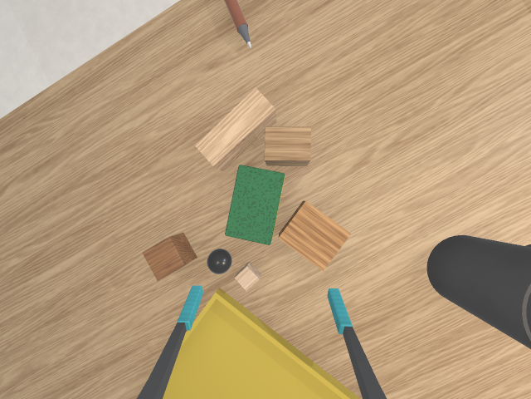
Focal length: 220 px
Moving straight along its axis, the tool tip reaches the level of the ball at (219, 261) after 4 inches.
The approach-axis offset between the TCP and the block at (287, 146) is 6 inches.
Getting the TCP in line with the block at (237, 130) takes 1 inch to the left and 3 inches up.
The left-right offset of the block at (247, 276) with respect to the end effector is 1 inch to the left.
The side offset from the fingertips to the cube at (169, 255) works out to 5 inches to the left.
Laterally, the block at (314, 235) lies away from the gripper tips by 2 inches to the right.
